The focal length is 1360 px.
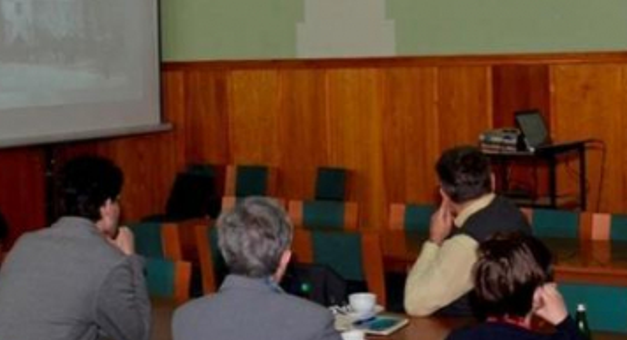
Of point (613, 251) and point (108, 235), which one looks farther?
point (613, 251)

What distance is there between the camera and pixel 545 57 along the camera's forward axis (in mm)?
9138

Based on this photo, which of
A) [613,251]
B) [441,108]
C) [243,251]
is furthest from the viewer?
[441,108]

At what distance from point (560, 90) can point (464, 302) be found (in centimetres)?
456

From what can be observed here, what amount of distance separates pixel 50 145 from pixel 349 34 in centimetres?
233

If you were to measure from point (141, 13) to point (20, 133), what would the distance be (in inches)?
57.8

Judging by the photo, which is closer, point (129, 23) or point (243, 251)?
point (243, 251)

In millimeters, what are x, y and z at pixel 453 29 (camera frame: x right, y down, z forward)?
(980, -986, 9476)

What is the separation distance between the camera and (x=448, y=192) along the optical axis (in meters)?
5.15

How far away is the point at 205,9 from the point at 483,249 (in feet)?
23.6

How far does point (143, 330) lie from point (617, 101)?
5.24 m

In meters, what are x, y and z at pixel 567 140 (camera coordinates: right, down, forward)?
(1.72, -0.20, 9.11)

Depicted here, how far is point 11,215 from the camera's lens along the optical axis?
35.0 ft

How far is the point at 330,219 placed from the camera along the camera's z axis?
7198 mm

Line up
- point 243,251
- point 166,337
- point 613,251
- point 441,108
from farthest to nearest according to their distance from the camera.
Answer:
point 441,108, point 613,251, point 166,337, point 243,251

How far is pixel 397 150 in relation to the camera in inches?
385

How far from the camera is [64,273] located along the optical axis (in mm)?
4366

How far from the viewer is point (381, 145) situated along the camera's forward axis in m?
9.86

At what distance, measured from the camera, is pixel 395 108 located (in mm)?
9758

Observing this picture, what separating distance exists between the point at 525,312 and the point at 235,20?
7.10 m

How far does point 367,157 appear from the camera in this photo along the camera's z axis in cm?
993

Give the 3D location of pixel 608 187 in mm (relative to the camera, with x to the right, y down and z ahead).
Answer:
(1970, 117, 9002)
